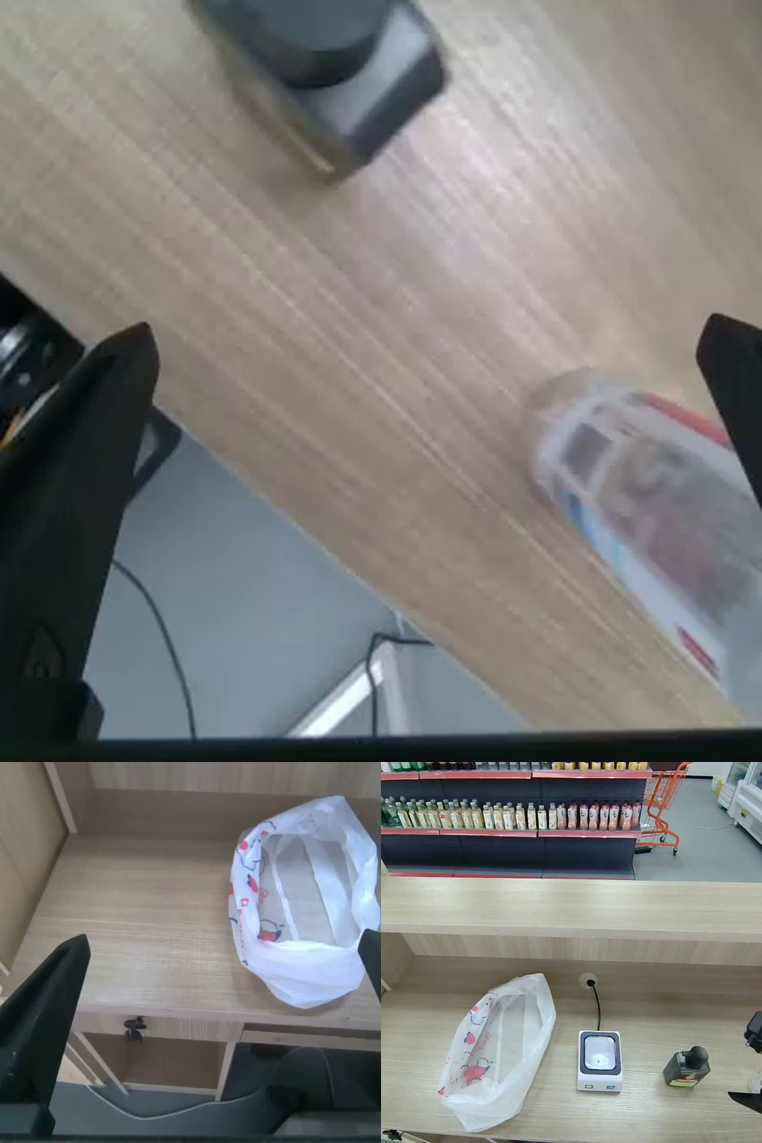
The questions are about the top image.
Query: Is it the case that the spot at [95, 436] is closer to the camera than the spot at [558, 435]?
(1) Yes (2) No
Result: 1
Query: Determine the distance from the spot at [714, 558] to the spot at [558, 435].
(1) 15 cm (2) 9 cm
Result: 2
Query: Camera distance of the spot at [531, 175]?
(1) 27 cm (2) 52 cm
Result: 1
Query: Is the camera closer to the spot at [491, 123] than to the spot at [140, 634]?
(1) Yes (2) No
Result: 1
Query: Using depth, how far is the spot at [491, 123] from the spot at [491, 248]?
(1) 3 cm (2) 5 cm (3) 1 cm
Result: 2
